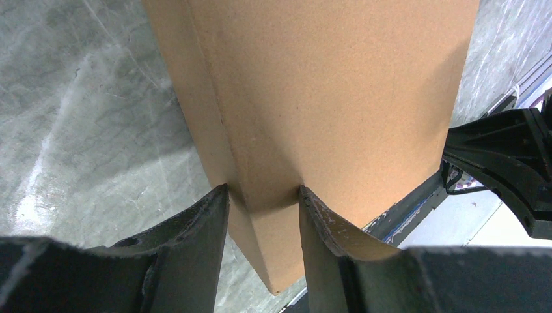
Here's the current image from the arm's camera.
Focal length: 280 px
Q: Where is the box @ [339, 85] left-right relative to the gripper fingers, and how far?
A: 4 cm to the right, approximately.
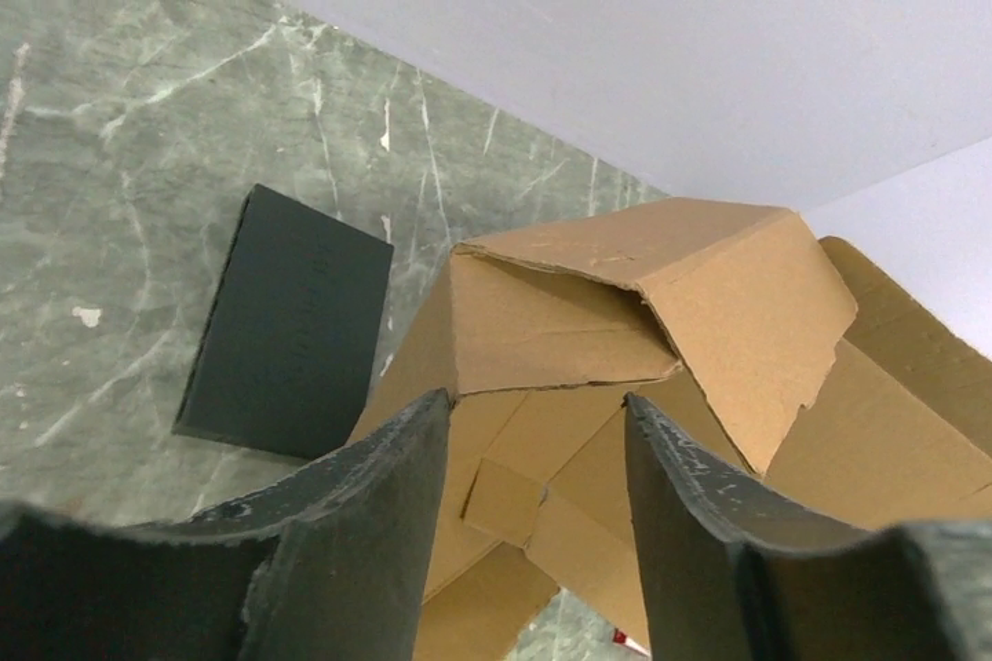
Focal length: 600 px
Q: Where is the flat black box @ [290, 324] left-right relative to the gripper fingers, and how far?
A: 16 cm to the left, approximately.
